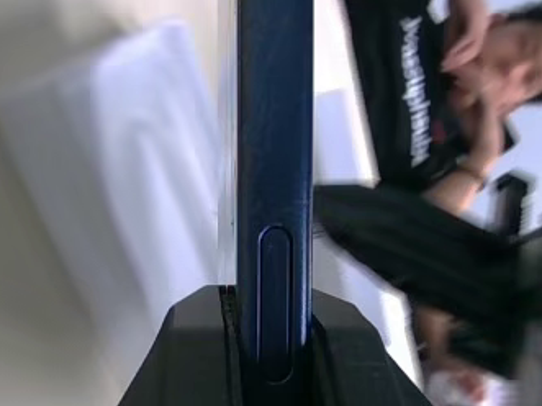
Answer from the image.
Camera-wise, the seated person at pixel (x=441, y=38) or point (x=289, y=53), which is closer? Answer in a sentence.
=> Of the seated person at pixel (x=441, y=38) and point (x=289, y=53), the lower depth value goes to point (x=289, y=53).
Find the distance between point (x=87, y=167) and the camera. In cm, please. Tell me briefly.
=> Measured from the camera, point (x=87, y=167) is 17.6 cm away.
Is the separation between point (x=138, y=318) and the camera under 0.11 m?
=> no
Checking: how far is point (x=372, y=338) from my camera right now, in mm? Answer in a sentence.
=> From the viewpoint of this photo, point (x=372, y=338) is 81 mm away.
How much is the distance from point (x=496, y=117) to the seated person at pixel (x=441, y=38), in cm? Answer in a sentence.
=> distance from point (x=496, y=117) to the seated person at pixel (x=441, y=38) is roughly 16.6 cm
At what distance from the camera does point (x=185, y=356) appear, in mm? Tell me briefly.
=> Point (x=185, y=356) is at a depth of 72 mm.
